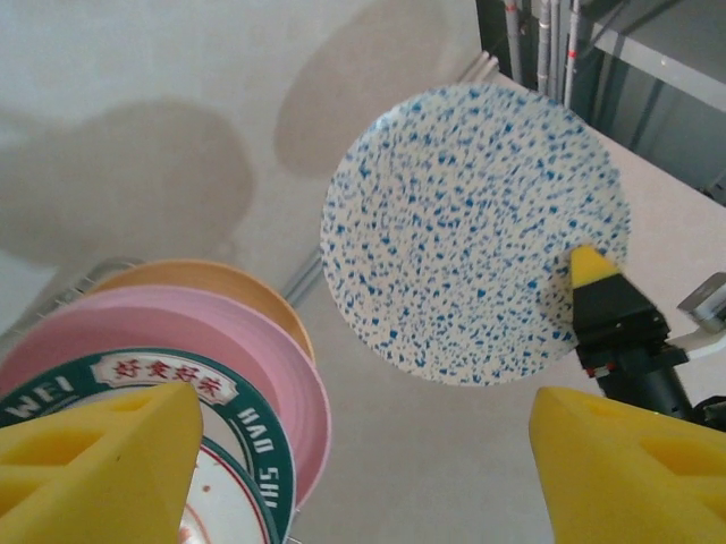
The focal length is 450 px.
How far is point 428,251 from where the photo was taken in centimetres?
38.8

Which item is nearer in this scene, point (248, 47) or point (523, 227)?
point (523, 227)

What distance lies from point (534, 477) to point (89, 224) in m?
0.678

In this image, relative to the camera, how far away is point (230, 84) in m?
0.456

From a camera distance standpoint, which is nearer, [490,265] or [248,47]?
[490,265]

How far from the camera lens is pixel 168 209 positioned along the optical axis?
51.3 centimetres

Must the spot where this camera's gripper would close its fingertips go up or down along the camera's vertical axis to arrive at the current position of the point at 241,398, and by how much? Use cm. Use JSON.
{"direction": "down", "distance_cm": 4.7}

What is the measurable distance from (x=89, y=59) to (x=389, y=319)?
0.326m

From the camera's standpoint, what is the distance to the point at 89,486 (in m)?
0.060

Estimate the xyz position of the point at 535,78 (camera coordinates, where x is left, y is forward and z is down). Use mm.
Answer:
(-1327, 3351, -1455)

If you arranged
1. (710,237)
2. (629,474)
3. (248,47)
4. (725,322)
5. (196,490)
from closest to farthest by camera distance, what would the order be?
(629,474), (196,490), (725,322), (248,47), (710,237)

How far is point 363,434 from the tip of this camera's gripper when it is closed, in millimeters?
718

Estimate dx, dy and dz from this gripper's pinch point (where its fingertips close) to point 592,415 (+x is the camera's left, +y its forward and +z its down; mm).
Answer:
(-39, -19, -5)

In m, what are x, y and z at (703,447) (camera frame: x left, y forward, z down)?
(-0.052, 0.067, 0.027)

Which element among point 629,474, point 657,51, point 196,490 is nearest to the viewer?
point 629,474

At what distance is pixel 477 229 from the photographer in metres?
0.379

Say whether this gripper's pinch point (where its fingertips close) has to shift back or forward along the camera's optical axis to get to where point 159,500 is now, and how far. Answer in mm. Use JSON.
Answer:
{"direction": "back", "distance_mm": 17}

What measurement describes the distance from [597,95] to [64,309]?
4.195 meters

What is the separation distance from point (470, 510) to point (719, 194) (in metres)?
3.839

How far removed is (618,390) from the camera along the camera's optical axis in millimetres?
334

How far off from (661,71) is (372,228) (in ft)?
10.667

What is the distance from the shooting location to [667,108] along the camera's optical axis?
10.506 ft

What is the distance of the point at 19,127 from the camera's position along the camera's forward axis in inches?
13.87

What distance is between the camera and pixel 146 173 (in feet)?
1.512

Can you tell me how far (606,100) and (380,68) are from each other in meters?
3.771

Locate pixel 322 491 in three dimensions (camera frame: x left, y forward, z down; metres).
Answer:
(0.068, 0.773, 0.388)

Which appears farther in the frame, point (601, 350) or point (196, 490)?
point (601, 350)
